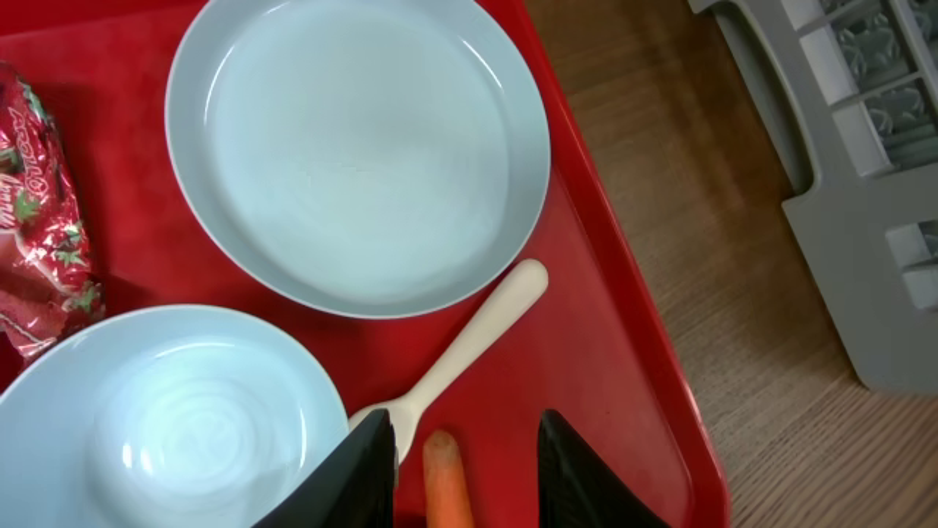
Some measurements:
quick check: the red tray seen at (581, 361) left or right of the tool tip Right.
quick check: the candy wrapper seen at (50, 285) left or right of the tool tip Left.
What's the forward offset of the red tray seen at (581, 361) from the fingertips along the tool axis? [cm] 15.5 cm.
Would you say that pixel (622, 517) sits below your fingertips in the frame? Yes.
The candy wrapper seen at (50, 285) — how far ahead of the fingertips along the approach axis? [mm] 94 mm.
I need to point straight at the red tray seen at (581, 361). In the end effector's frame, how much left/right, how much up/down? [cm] 6.6 cm right; 10.1 cm down.
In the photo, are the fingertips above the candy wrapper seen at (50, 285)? No.
